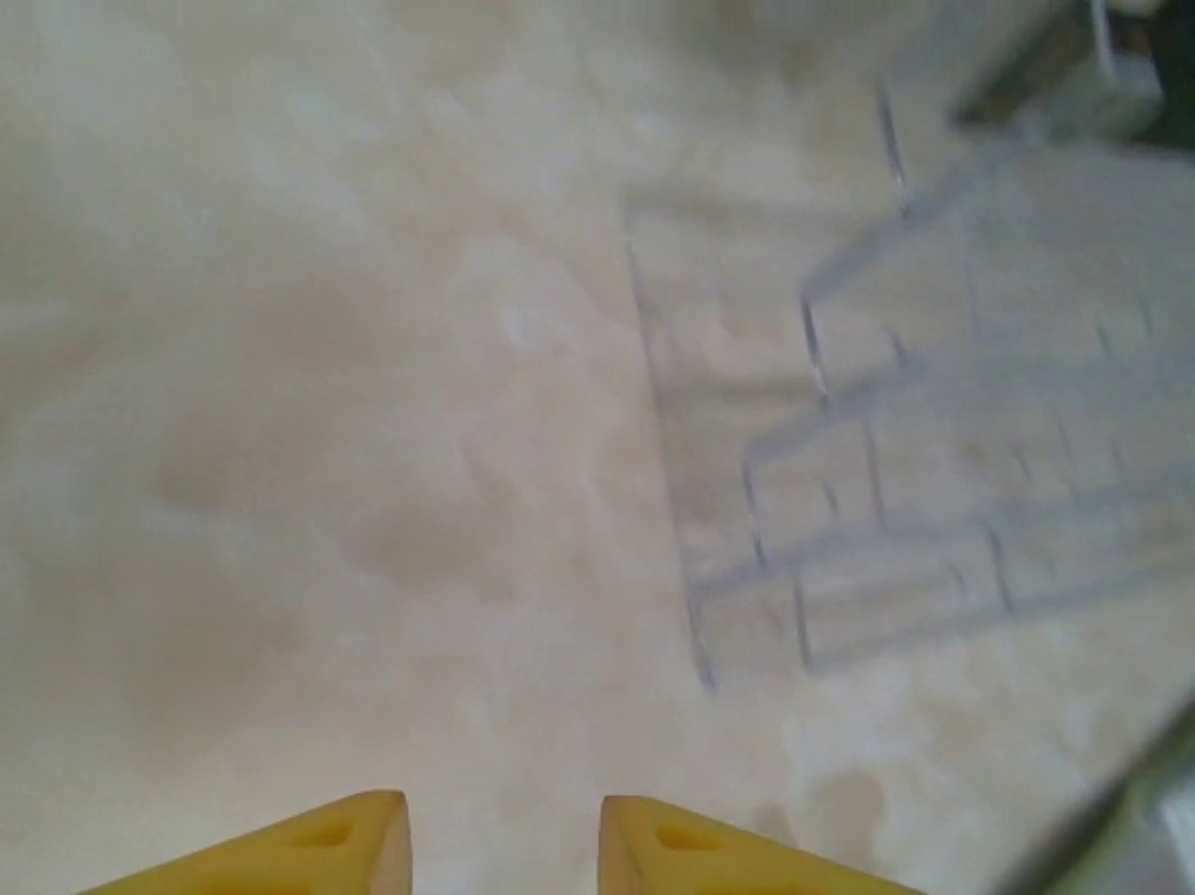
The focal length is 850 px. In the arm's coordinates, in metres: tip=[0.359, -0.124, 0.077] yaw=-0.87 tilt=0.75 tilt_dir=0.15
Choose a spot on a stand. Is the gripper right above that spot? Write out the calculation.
Stand: at (902, 431)
Where the gripper would land: (347, 771)
Gap right in the picture ≈ 0.139 m
Gap up in the picture ≈ 0.078 m
Picture right, in the arm's axes = (cos(yaw), sin(yaw)) = (cos(-0.87), sin(-0.87)) = (0.645, -0.764)
Picture up, in the arm's axes = (-sin(yaw), cos(yaw)) = (0.764, 0.645)
Move = gap right * picture right + gap up * picture up = 0.139 * (0.645, -0.764) + 0.078 * (0.764, 0.645) = (0.149, -0.056) m
New position = tip + move = (0.359, -0.124) + (0.149, -0.056) = (0.508, -0.180) m
Length of the move = sqrt(0.149^2 + (-0.056)^2) = 0.159 m
Lined up (within 0.02 m)? 0.159 >= 0.02, so no
